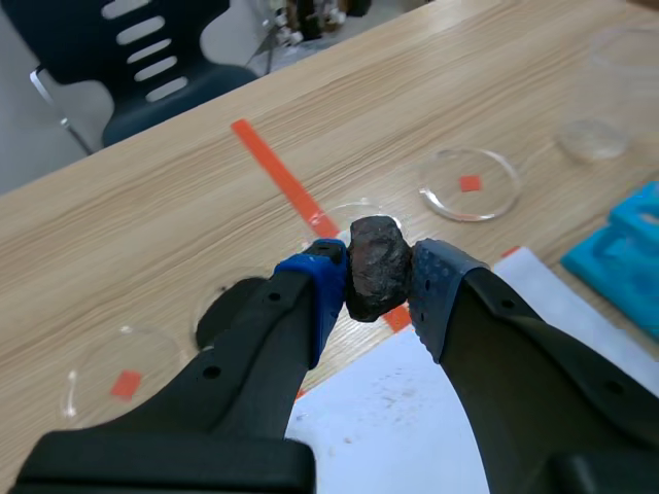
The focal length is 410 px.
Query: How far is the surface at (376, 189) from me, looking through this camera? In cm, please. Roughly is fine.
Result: 40cm
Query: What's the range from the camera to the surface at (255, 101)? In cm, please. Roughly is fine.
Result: 50cm
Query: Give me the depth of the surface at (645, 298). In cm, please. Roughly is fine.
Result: 29cm
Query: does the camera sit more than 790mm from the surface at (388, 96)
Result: no
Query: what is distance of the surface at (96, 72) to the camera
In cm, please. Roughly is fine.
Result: 91cm
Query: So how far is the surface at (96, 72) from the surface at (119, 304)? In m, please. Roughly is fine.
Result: 0.81m
